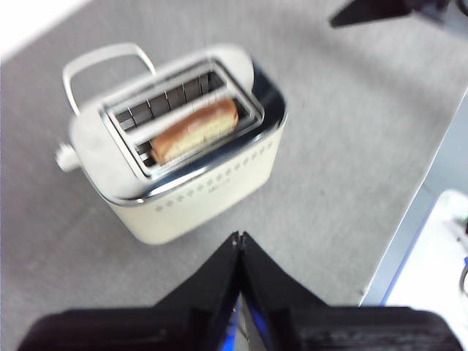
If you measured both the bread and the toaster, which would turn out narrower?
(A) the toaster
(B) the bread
(B) the bread
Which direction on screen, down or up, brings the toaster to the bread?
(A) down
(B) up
(B) up
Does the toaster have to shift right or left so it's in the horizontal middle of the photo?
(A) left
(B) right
(B) right
